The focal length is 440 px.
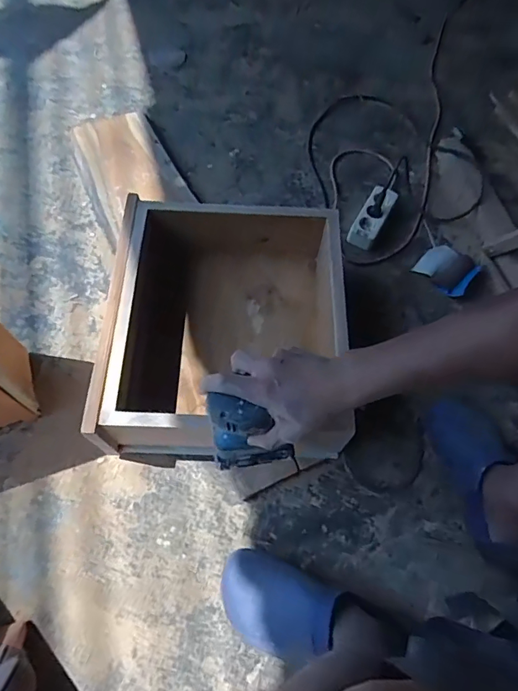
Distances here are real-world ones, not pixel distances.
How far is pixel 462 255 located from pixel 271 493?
2.008 feet

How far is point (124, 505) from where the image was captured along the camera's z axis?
0.681 m

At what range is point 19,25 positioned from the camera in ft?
4.046

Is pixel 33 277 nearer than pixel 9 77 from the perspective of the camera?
Yes

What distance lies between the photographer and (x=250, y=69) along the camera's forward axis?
3.884 ft

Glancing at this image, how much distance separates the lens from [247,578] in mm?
603

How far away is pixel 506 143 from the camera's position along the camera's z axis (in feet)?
3.544

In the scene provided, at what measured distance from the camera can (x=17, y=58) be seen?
45.91 inches

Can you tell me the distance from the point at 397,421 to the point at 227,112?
84.9 centimetres

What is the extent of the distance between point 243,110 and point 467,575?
1.085 m

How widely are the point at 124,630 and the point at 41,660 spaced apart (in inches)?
4.25

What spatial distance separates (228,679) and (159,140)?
1015mm

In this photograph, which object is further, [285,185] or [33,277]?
[285,185]

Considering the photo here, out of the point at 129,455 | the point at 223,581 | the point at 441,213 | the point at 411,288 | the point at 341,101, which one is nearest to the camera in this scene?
the point at 223,581

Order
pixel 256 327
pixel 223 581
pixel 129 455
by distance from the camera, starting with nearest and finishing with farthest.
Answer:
pixel 223 581
pixel 129 455
pixel 256 327

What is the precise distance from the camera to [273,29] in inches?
51.41

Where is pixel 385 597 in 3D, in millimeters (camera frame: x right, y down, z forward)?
(181, 362, 635)

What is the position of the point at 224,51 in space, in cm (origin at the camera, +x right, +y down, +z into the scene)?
(-9.8, -83.6, 125.9)

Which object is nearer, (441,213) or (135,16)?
(441,213)

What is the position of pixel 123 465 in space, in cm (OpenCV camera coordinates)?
(-21.6, 19.2, 70.6)

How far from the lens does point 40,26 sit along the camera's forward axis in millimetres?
1225

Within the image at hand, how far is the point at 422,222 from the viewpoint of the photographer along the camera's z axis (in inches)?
37.46

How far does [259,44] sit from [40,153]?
67.6 centimetres
